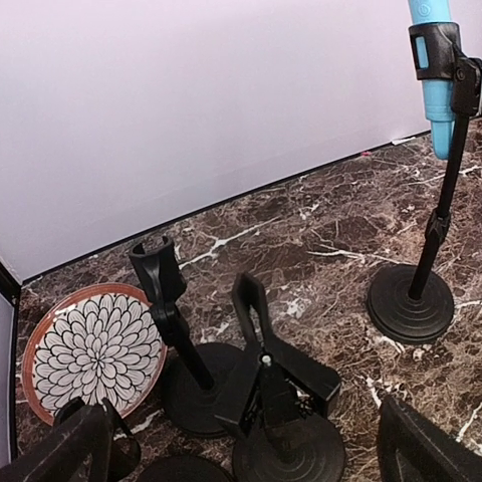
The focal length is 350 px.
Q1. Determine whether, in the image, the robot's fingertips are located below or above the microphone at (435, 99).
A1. Below.

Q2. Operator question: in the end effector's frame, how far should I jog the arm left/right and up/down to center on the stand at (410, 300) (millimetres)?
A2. Right 199 mm, down 122 mm.

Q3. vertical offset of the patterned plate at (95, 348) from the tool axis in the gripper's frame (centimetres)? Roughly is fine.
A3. Down 20 cm.

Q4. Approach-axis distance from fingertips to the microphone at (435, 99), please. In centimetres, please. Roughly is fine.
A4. 19 cm.

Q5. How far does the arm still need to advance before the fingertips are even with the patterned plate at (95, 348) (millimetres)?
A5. 250 mm.

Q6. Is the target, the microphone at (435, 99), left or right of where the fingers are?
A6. Right.

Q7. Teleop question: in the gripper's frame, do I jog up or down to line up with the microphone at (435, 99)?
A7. Up.

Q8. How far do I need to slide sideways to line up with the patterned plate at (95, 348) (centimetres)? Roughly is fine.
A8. Left 18 cm.

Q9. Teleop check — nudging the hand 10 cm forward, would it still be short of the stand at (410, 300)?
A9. Yes.

